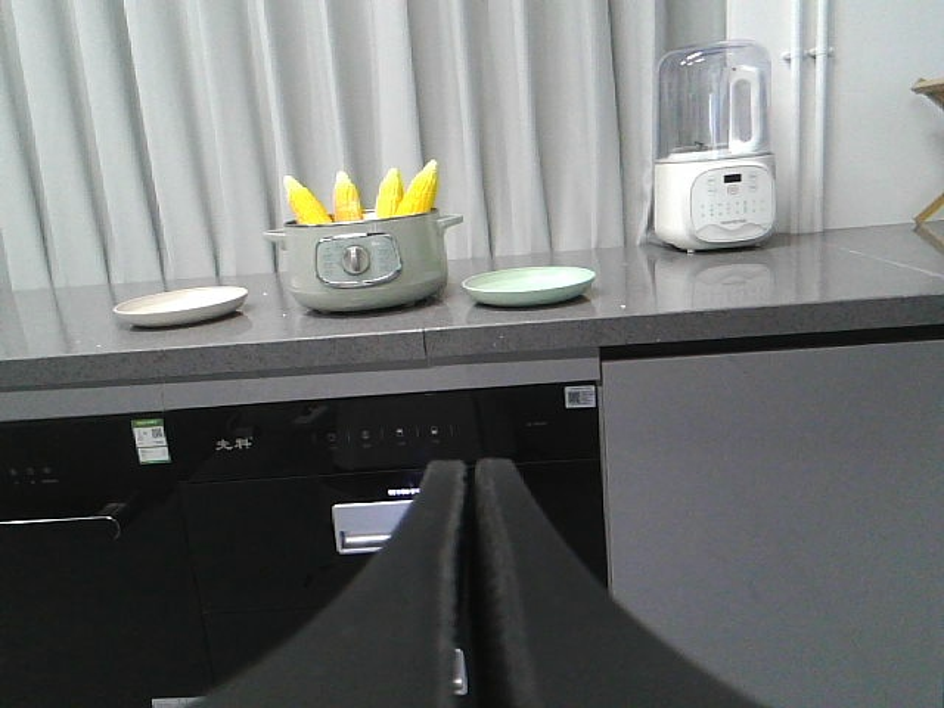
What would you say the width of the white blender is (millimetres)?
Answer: 230
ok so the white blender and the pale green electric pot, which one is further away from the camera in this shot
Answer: white blender
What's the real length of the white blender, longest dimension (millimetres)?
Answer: 369
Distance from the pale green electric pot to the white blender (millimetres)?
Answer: 728
